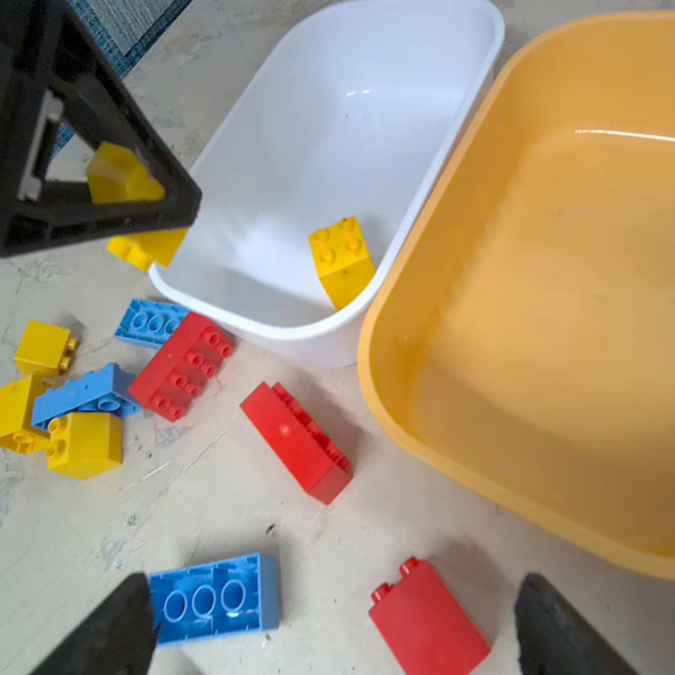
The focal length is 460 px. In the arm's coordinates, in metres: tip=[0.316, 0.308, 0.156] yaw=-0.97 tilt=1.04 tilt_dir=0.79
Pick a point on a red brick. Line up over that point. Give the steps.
Red brick: pixel (428, 630)
Going straight down, the gripper lands at: (422, 631)
Offset right in the picture: about 0.003 m
Offset up in the picture: about 0.001 m
Picture right, in the arm's axes = (cos(yaw), sin(yaw)) = (cos(-0.97), sin(-0.97)) = (0.565, -0.825)
Picture up, in the arm's axes = (-sin(yaw), cos(yaw)) = (0.825, 0.565)
Move = offset right * picture right + offset up * picture up = 0.003 * (0.565, -0.825) + 0.001 * (0.825, 0.565) = (0.003, -0.002) m
Goal = tip + move = (0.316, 0.308) + (0.003, -0.002) = (0.319, 0.306) m
Length of the move = sqrt(0.003^2 + (-0.002)^2) = 0.004 m
Lined up to begin with (within 0.02 m)? 0.004 < 0.02, so yes
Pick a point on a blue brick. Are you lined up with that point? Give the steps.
Blue brick: pixel (214, 598)
Going straight down, the gripper lands at: (422, 631)
Offset right in the picture: about -0.108 m
Offset up in the picture: about 0.014 m
Picture right, in the arm's axes = (cos(yaw), sin(yaw)) = (cos(-0.97), sin(-0.97)) = (0.565, -0.825)
Picture up, in the arm's axes = (-sin(yaw), cos(yaw)) = (0.825, 0.565)
Move = offset right * picture right + offset up * picture up = -0.108 * (0.565, -0.825) + 0.014 * (0.825, 0.565) = (-0.049, 0.097) m
Goal = tip + move = (0.316, 0.308) + (-0.049, 0.097) = (0.267, 0.405) m
Length of the move = sqrt((-0.049)^2 + 0.097^2) = 0.109 m
Lined up (within 0.02 m)? 0.109 >= 0.02, so no
